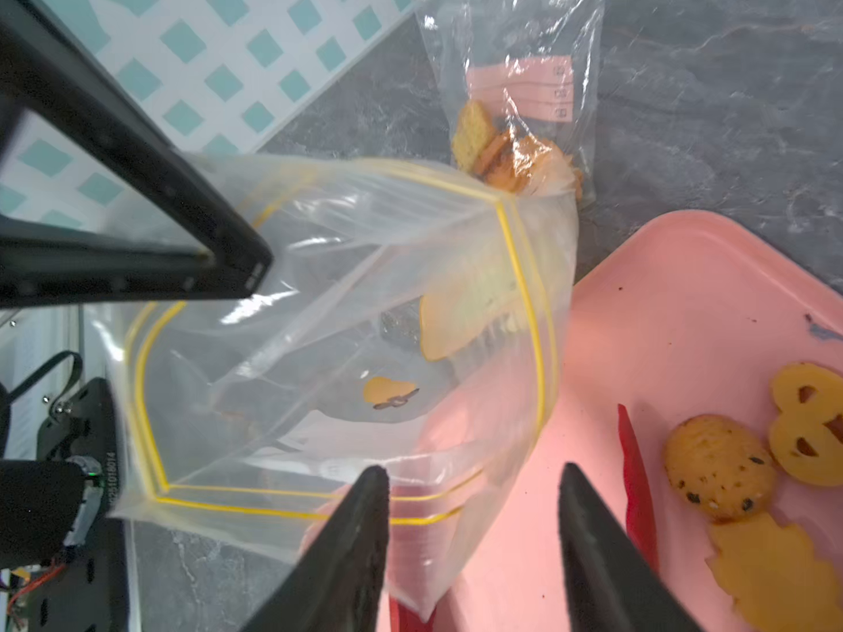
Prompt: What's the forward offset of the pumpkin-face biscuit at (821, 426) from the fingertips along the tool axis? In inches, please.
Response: That'd be 2.5 inches.

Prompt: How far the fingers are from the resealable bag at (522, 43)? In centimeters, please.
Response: That's about 23.5 centimeters.

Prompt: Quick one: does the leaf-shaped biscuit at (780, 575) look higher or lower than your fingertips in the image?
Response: The leaf-shaped biscuit at (780, 575) is lower in the image.

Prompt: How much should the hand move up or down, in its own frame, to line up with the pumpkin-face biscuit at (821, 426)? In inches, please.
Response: Shift 1.7 inches down.

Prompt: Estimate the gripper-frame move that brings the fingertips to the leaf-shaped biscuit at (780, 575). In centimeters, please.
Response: Move 11.7 centimeters to the right, 7.5 centimeters down and 2.4 centimeters forward.

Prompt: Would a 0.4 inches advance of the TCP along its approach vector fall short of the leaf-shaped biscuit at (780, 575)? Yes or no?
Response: Yes

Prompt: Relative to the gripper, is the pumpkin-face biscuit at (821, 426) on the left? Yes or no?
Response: No

